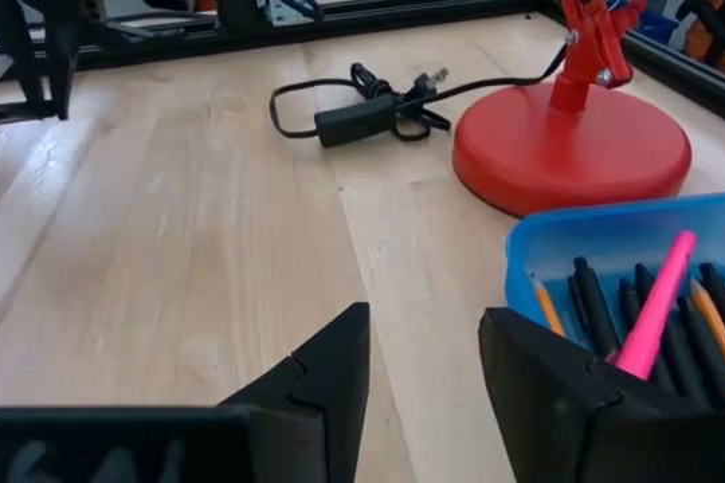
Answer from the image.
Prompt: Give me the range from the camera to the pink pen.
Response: 17.1 cm

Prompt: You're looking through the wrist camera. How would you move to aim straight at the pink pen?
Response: Right: 9.1 cm / down: 4.7 cm

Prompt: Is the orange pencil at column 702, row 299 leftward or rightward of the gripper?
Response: Right

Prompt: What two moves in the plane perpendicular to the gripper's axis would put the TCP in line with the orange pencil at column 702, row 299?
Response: Right: 13.6 cm / down: 3.7 cm

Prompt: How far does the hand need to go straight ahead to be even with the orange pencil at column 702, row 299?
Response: 7.9 cm

